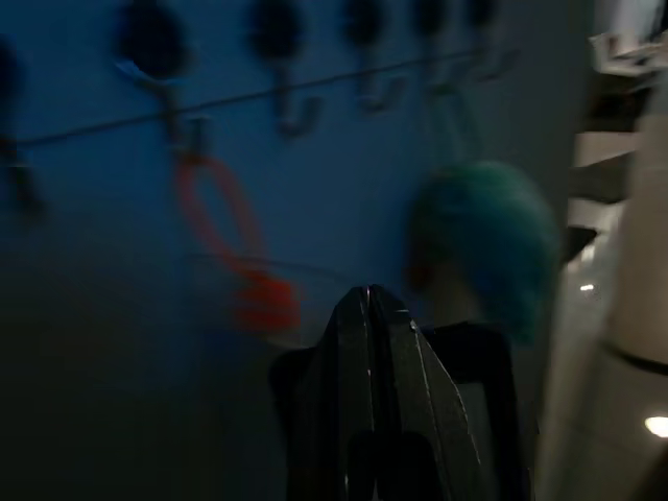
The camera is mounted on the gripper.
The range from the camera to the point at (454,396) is 74 millimetres.
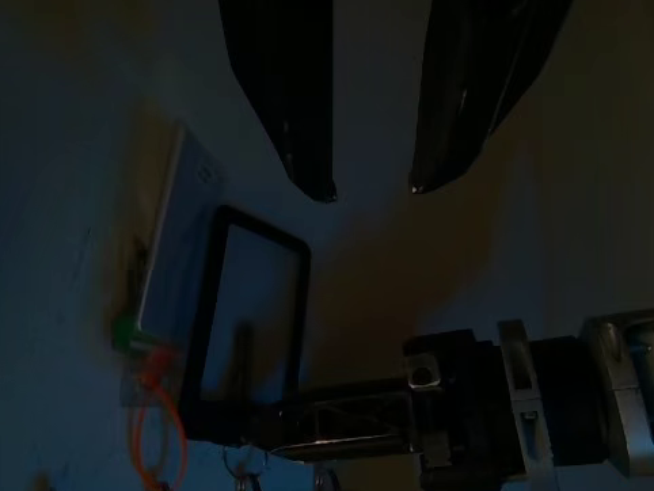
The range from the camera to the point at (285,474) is 258 millimetres.
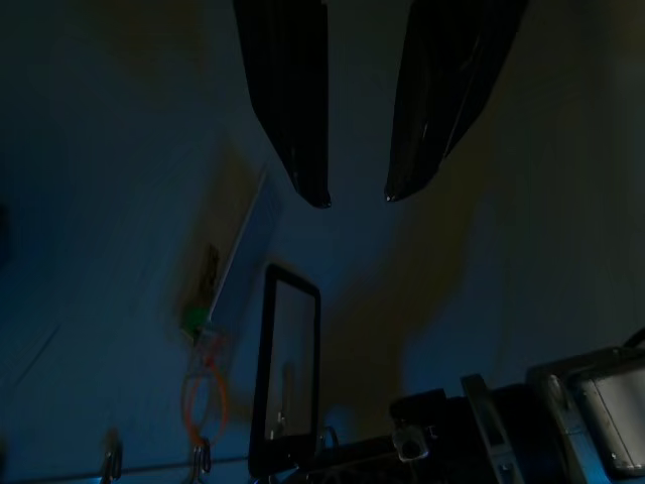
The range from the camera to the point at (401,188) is 98 millimetres.
